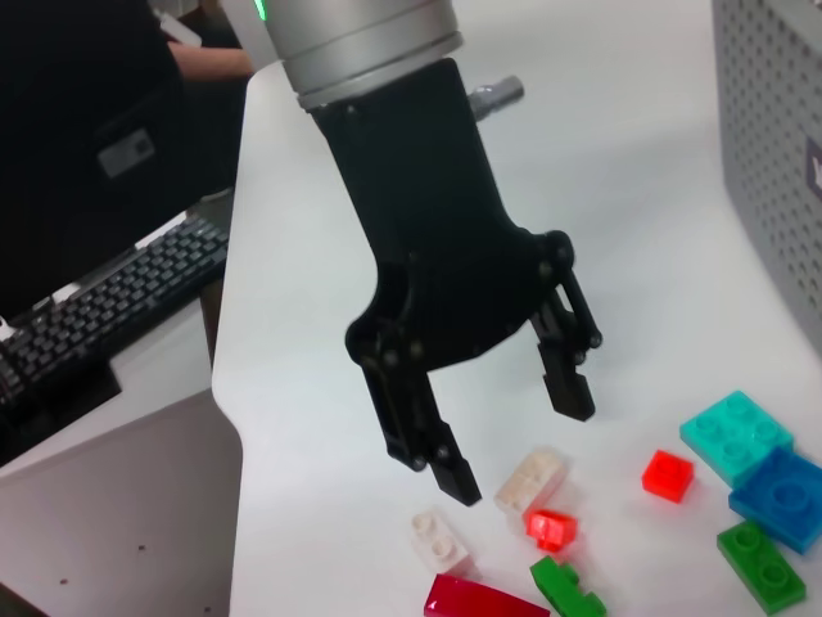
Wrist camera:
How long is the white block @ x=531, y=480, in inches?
1.3 inches

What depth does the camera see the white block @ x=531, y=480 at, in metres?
0.340 metres

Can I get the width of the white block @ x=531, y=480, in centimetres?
1.7 centimetres

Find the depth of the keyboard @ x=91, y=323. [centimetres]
86.2 centimetres

